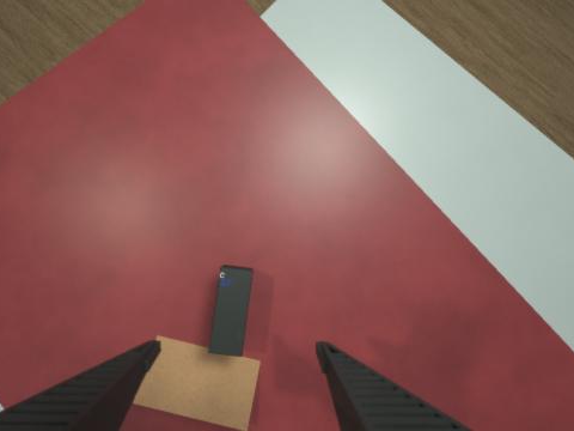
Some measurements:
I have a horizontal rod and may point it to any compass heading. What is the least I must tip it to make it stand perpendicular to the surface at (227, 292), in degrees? 90
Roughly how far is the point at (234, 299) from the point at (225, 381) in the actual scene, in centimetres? 8.0
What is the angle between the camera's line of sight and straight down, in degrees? 11
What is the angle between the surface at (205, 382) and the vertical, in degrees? 68
